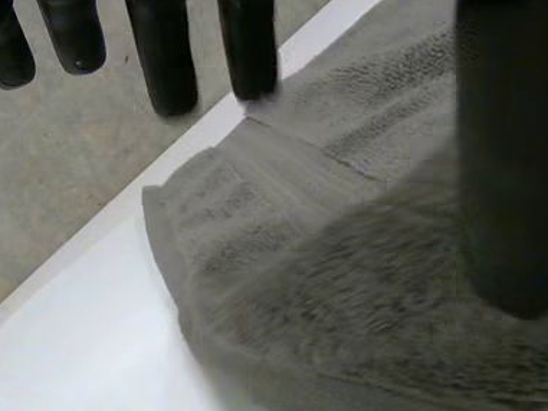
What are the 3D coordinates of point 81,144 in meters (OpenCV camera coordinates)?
(-0.208, -0.066, 0.604)

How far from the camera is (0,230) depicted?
0.596 meters

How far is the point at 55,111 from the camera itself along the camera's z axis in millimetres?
589

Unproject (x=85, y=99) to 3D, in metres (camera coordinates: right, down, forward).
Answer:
(-0.200, -0.112, 0.596)

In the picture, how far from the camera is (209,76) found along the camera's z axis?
632 mm

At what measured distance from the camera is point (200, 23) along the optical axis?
0.617m

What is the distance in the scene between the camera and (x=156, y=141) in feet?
2.059

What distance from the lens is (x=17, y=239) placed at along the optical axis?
1.979 ft

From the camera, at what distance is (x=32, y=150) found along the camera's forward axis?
1.934 ft

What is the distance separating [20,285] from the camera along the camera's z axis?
612mm

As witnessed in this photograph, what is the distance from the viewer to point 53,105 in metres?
0.587
